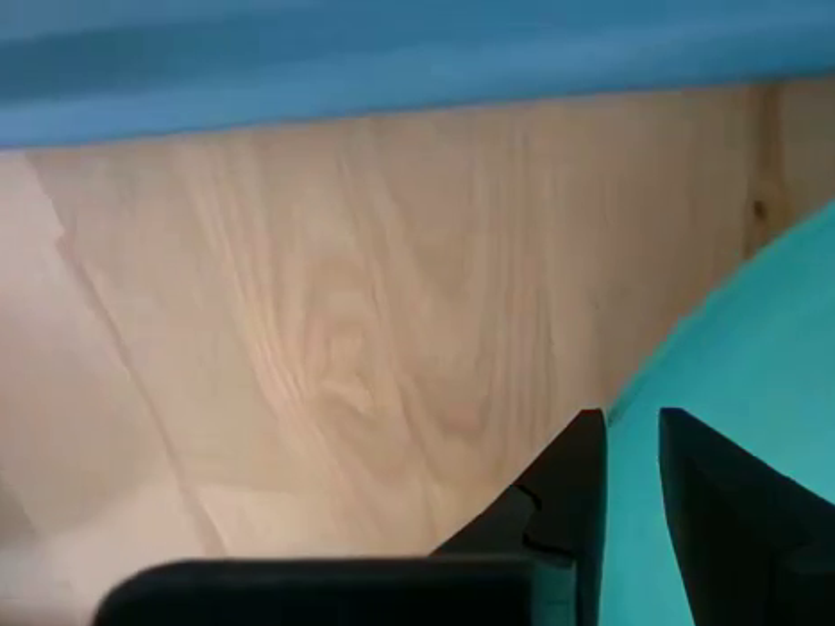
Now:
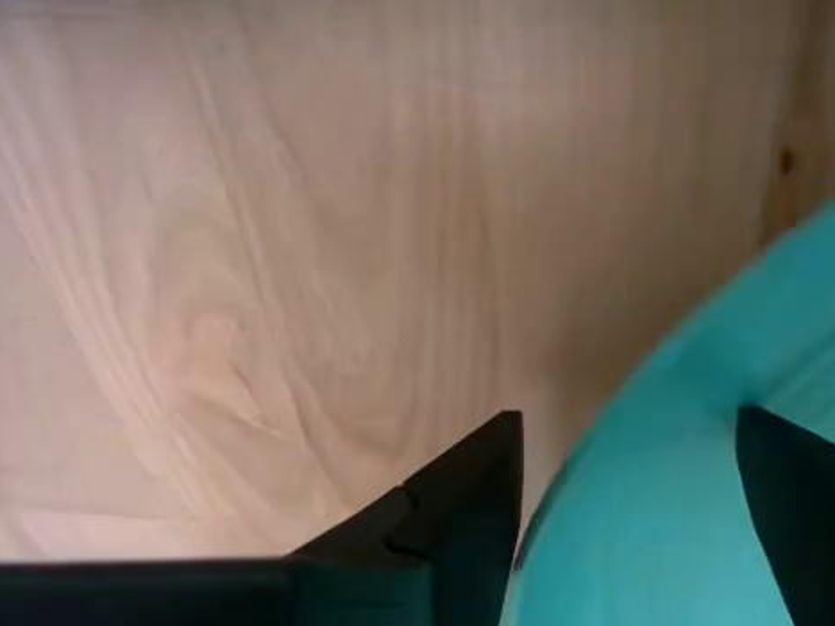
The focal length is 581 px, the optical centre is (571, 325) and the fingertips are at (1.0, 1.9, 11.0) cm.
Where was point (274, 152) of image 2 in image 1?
[392, 210]
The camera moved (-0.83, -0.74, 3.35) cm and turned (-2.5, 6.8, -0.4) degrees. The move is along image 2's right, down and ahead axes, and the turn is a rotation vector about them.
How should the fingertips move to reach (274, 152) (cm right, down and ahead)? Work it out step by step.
Same point in image 1: (392, 210)
Lens distortion: small
With the camera's turn undone = (392, 210) rotated by (2.5, -6.8, 0.4) degrees = (312, 176)
Disparity in x = 312 - 274 = 38 px
Pixels from centre = 312 - 571 = -259 px
Depth = (focal length * move right - pixels from centre * move ahead) / disparity = (581 * (-0.83) - (-259) * 3.35) / 38 = (-482.23 - (-867.65)) / 38 = 385.42 / 38 = 10.1 cm
Right of the camera = (x - centre x) * depth / focal length = (274 - 571) * 10.1 / 581 = -5.2 cm
Down from the camera = (y - centre y) * depth / focal length = (152 - 325) * 10.1 / 581 = -3.0 cm
Offset = (right, down, depth) - fingertips = (-5.2, -3.0, 10.1) - (1.0, 1.9, 11.0) = (-6.2, -4.9, -0.9) cm
Between the fingers? no
